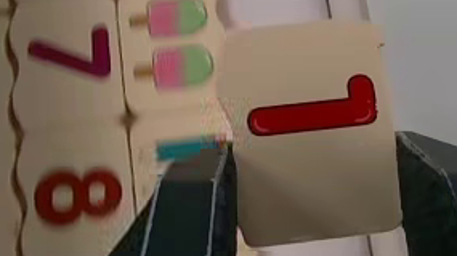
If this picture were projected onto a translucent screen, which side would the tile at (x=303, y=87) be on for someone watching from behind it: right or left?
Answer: left
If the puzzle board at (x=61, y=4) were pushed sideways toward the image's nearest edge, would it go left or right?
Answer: left
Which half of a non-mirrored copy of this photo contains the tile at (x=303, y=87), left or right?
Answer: right
